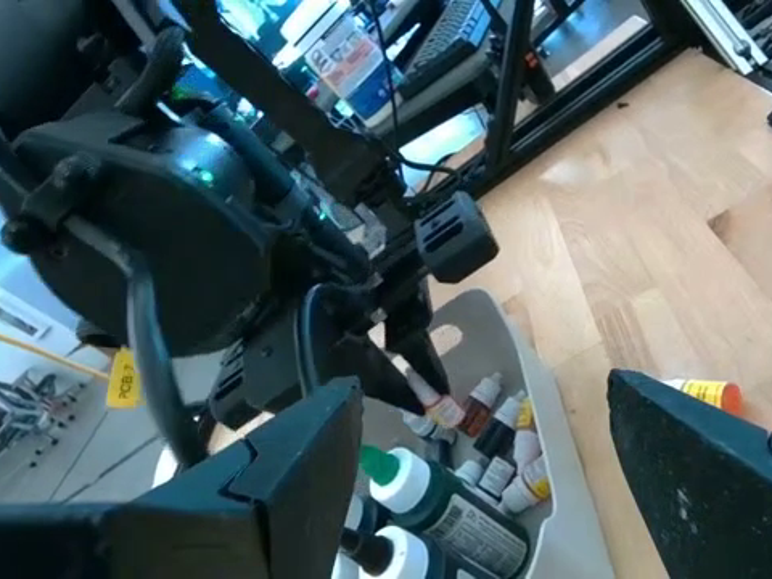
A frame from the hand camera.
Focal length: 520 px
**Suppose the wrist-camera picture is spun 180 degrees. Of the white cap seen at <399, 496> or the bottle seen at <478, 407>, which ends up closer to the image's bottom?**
The bottle

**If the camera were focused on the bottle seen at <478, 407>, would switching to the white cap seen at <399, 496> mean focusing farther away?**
No

